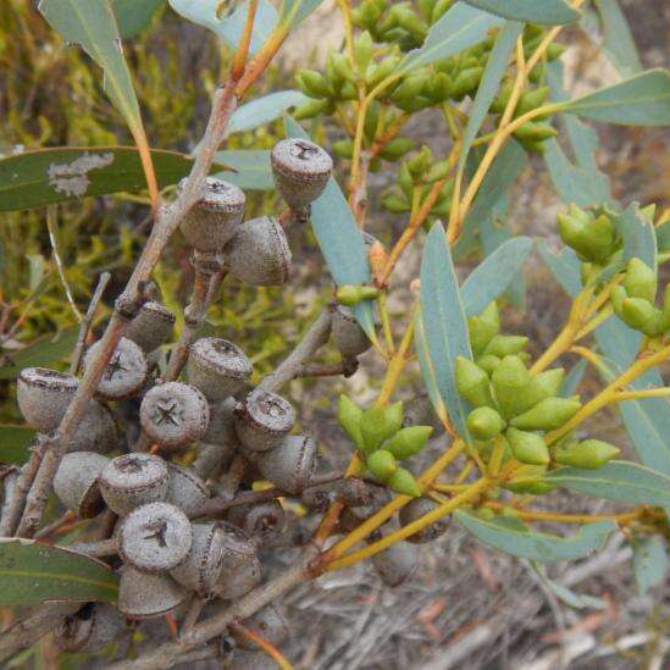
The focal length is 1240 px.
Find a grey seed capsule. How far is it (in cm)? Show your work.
Pixel: (237, 565)
Endpoints: (233, 599), (239, 529)
Apparent size = sqrt((239 - 233)^2 + (599 - 529)^2) = 70 px
Actual size ≈ 1.2 cm
Depth = focal length * actual size / apparent size = 1240 * 1.2 / 70 = 21.3 cm
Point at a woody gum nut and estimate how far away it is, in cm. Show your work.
Pixel: (212, 215)
Endpoints: (197, 249), (228, 183)
Apparent size = sqrt((228 - 197)^2 + (249 - 183)^2) = 73 px
Actual size ≈ 1.1 cm
Depth = focal length * actual size / apparent size = 1240 * 1.1 / 73 = 18.7 cm
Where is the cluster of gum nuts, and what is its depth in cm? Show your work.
Pixel: (208, 425)
Endpoints: (156, 615), (281, 143)
Apparent size = sqrt((281 - 156)^2 + (615 - 143)^2) = 488 px
Actual size ≈ 7.9 cm
Depth = focal length * actual size / apparent size = 1240 * 7.9 / 488 = 20.1 cm
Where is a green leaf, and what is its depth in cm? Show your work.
Pixel: (341, 238)
Endpoints: (287, 116), (375, 336)
Apparent size = sqrt((375 - 287)^2 + (336 - 116)^2) = 237 px
Actual size ≈ 4.4 cm
Depth = focal length * actual size / apparent size = 1240 * 4.4 / 237 = 23.0 cm
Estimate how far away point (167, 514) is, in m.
0.190
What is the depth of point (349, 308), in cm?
22.8
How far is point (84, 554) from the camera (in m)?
0.203
